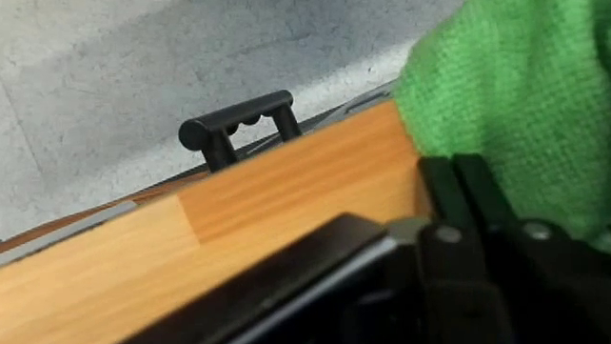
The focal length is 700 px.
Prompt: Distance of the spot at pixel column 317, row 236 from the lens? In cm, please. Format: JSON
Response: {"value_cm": 12.5}

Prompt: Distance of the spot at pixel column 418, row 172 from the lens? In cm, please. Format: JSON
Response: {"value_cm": 16.7}

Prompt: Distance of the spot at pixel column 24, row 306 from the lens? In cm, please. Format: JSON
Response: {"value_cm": 21.2}

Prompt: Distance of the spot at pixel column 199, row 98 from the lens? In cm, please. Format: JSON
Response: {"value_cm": 82.3}

